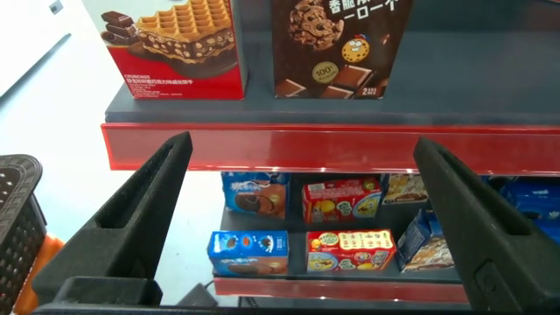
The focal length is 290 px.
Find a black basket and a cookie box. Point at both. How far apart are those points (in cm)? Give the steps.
Black basket: pixel (22, 219), depth ≈ 26.5 cm
Cookie box: pixel (248, 253), depth ≈ 47.4 cm
Offset in the image plane ≈ 21.4 cm
Depth offset = 47.4 - 26.5 = 20.9 cm
Distance = √(offset in the image plane² + depth offset²) = √(21.4² + 20.9²) = 29.9 cm
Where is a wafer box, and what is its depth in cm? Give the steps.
Position in the image: (171, 39)
Edge pixels: (108, 49), (241, 49)
Span in pixels = 241 - 108 = 133 px
Physical span ≈ 10.1 cm
Distance = focal length · physical span / span in pixels = 290 · 10.1 / 133 = 22.0 cm
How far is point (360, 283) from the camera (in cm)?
51.7
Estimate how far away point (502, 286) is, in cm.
7.4
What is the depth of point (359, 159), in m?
0.236
